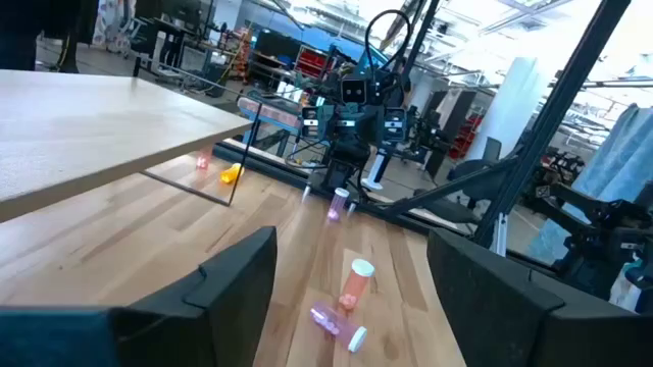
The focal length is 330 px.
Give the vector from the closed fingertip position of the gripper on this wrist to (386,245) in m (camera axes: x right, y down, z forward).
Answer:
(0.101, 0.095, 0.527)

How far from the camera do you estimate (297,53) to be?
3.992 metres

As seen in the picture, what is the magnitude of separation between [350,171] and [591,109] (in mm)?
4526

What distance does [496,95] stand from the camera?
393.9 cm

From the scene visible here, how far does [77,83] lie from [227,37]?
419.8 cm

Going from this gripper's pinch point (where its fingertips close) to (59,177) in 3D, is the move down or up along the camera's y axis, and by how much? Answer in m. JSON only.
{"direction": "up", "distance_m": 0.024}

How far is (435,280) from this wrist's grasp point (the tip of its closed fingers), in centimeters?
2.6

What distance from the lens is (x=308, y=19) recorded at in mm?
3867

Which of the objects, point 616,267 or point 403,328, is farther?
point 616,267

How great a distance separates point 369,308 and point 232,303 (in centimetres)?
39.5

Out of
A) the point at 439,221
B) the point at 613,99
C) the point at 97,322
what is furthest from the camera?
the point at 613,99

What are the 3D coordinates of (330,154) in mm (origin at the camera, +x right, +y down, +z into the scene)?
(3, -71, 746)

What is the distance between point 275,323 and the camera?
348 mm

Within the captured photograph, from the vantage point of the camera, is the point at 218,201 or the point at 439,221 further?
the point at 439,221

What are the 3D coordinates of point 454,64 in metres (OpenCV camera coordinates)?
(1.617, -1.560, 4.219)

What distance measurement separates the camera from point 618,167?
8.381ft

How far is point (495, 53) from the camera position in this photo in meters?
4.048

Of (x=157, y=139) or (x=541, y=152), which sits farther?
(x=541, y=152)

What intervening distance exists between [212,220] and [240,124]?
0.150 m

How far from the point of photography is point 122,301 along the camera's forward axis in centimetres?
30.3

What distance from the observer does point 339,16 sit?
381.0 centimetres

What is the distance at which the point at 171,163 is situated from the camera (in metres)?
0.632

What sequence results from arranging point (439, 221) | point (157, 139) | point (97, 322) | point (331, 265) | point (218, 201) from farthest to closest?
point (439, 221) → point (218, 201) → point (331, 265) → point (157, 139) → point (97, 322)

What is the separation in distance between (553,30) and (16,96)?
485.2 centimetres

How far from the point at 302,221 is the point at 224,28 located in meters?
4.159

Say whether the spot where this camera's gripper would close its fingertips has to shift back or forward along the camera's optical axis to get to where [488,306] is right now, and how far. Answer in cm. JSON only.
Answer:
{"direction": "back", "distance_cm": 3.4}

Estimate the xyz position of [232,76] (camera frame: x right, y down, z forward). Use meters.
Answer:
(-1.228, -1.391, 4.193)
